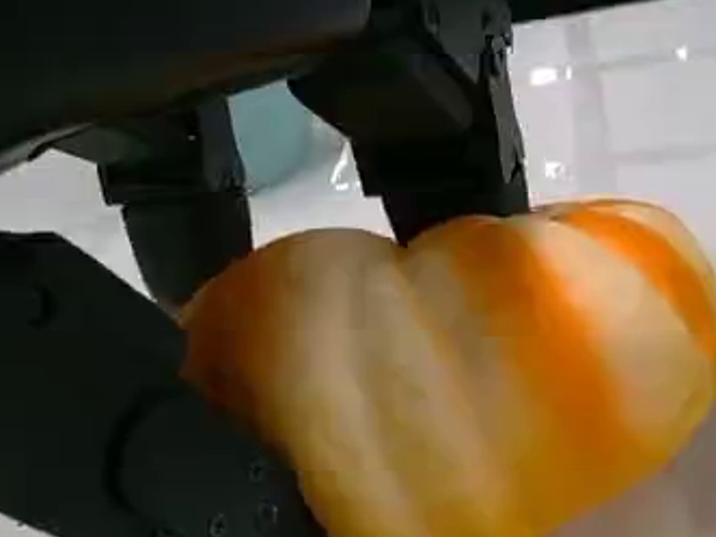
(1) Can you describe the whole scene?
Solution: A large, glossy bread roll with orange and cream stripes fills the lower right of the view, with black gripper parts above it and to its left. Behind them is a shiny white surface with faint grid-like lines and bright reflections. A pale blue-green object is partly visible between the gripper's fingers.
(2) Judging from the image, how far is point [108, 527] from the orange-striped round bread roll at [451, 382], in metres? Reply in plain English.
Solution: Best guess: 0.047 m.
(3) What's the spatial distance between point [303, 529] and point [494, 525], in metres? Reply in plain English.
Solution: About 0.026 m, straight-line.
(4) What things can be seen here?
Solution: A bread roll, black gripper parts, a pale blue-green object and a shiny white surface.
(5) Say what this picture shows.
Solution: A black robotic gripper is up against a bread roll with orange-brown and pale stripes.
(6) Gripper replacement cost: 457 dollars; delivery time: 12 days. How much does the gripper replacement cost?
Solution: 457 dollars
